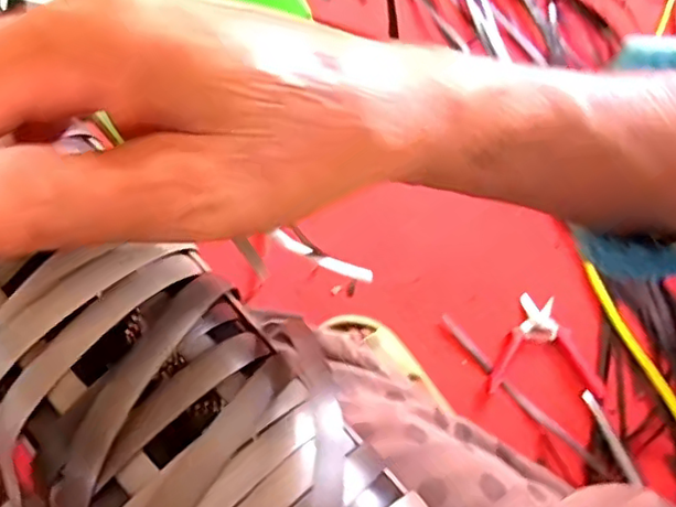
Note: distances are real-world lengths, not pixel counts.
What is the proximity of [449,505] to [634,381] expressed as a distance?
53.0cm

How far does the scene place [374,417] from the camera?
454mm

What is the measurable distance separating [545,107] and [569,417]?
749 mm

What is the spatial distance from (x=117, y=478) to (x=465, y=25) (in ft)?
3.33

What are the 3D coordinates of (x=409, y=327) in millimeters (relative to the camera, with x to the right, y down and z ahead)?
(97, 101, 913)

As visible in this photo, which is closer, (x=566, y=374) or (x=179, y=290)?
(x=179, y=290)

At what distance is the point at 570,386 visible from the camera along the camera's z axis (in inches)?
33.85

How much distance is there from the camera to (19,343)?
7.18 inches

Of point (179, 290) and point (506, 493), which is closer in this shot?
point (179, 290)

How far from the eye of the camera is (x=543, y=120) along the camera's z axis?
0.590 feet

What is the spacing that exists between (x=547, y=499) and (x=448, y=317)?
44.2 cm

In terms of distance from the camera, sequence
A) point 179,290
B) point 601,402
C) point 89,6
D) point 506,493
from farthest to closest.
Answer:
point 601,402
point 506,493
point 179,290
point 89,6

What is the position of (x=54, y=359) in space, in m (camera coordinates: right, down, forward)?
(-0.074, 0.028, 0.178)

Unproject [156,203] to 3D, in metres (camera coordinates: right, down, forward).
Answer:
(-0.036, -0.010, 0.135)

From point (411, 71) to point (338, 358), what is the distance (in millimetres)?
369

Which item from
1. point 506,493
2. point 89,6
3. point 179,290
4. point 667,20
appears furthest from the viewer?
point 667,20

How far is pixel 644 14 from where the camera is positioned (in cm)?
107.7

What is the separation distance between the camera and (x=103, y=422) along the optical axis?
0.17 m

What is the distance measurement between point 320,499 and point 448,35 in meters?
1.01

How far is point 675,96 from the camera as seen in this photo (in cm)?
21.4

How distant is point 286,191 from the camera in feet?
0.47

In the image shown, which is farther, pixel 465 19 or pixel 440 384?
pixel 465 19

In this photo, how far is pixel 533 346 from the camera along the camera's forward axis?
34.31 inches
